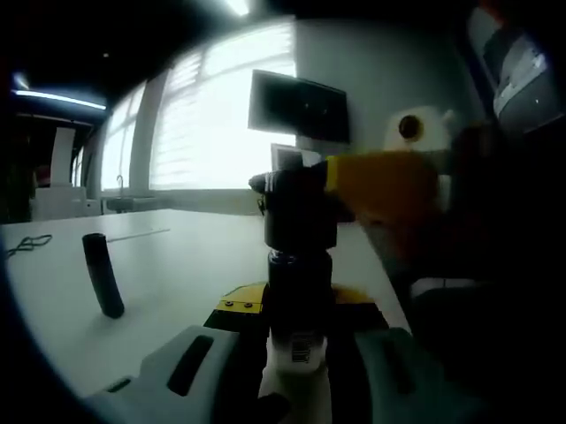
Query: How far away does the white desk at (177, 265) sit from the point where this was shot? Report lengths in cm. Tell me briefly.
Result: About 26.0 cm.
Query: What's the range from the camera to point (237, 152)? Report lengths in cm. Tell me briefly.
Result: Depth: 138.7 cm.
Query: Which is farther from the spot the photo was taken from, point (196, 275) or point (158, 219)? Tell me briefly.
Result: Point (158, 219) is the more distant one.
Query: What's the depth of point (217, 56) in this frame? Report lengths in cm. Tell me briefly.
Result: Around 145.4 cm.
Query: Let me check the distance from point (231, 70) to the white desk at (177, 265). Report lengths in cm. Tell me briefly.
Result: It comes to 186.4 cm.
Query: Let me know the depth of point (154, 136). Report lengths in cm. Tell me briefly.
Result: About 172.9 cm.
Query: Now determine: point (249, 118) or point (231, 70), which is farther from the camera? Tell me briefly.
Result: I think point (231, 70).
